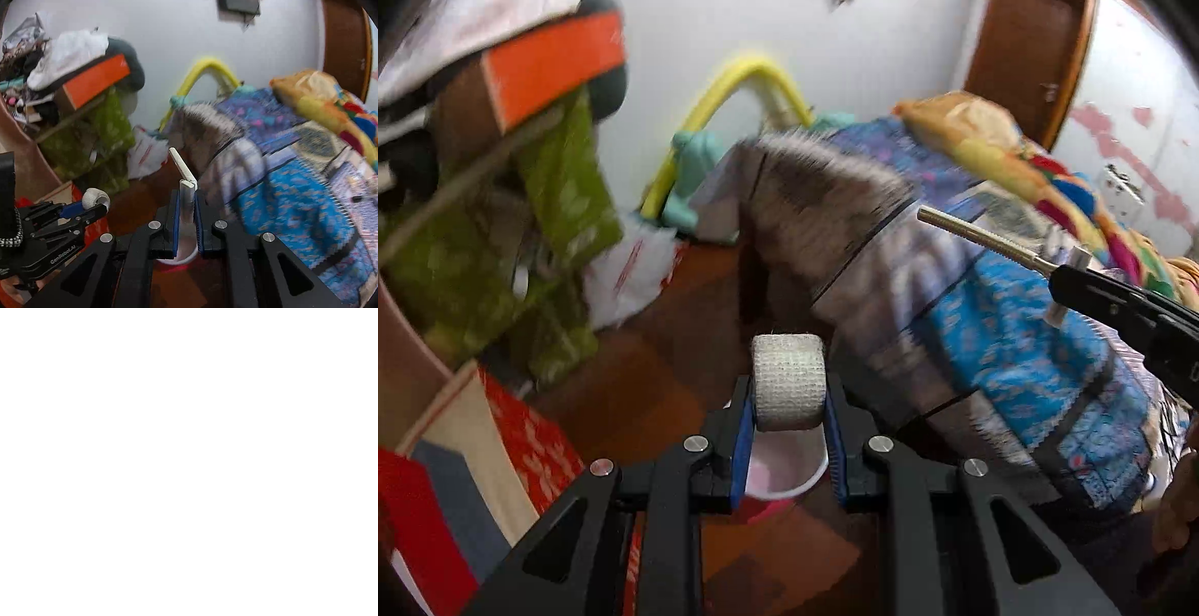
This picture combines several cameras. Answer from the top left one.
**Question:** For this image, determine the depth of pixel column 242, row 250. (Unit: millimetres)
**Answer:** 56 millimetres, roughly.

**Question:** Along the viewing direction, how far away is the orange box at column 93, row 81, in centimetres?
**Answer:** Close to 39.2 centimetres.

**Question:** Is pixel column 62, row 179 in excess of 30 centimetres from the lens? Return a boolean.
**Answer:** True

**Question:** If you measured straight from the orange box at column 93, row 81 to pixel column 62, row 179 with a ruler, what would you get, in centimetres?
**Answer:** It's about 49.1 centimetres.

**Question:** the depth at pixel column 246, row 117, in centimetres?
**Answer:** Somewhere near 41.6 centimetres.

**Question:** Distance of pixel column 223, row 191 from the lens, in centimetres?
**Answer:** Approximately 35.8 centimetres.

